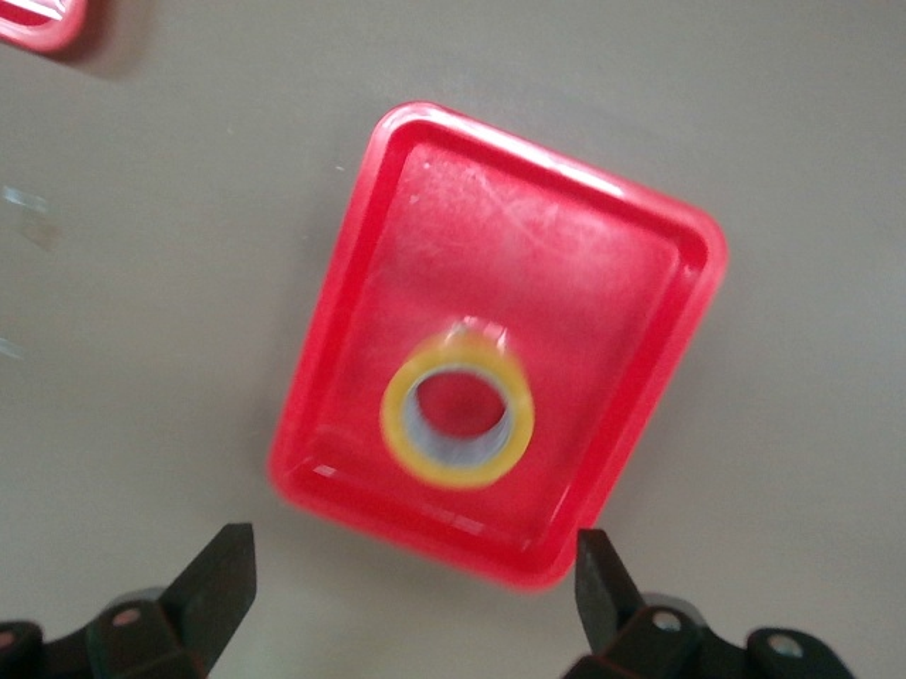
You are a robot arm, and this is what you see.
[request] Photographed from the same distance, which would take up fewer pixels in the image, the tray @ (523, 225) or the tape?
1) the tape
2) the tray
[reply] 1
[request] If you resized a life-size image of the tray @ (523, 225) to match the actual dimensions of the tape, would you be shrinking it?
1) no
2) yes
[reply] 2
